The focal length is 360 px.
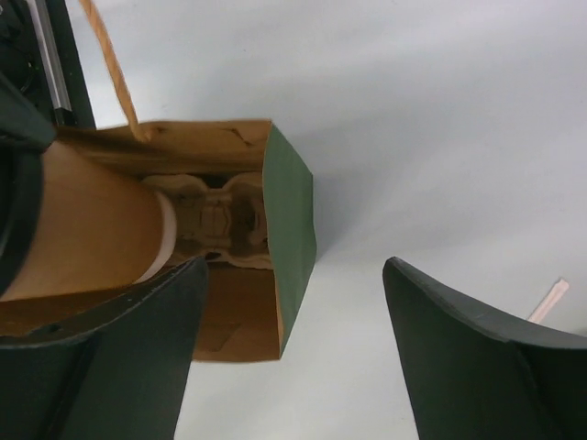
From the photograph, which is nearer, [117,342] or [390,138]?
[117,342]

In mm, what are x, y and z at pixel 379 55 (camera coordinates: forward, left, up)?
(426, -97, 200)

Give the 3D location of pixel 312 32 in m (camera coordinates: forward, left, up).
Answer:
(0.435, -0.018, 0.232)

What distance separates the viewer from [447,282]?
419mm

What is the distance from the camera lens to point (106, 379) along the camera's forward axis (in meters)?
0.072

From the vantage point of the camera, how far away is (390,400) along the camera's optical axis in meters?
0.427

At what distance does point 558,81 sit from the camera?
403mm

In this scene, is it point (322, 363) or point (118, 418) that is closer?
point (118, 418)

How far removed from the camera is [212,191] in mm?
423

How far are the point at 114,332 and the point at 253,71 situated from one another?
0.425 metres

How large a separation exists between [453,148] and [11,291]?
420mm

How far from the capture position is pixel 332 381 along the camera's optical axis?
1.428ft

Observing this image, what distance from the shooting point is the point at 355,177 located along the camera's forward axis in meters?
0.430

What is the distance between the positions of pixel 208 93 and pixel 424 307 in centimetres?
42.4

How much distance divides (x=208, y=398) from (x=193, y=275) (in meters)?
0.391

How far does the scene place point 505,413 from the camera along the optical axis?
0.213ft

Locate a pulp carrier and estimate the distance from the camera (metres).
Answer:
(220,220), 0.426 metres

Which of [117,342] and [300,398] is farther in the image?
[300,398]
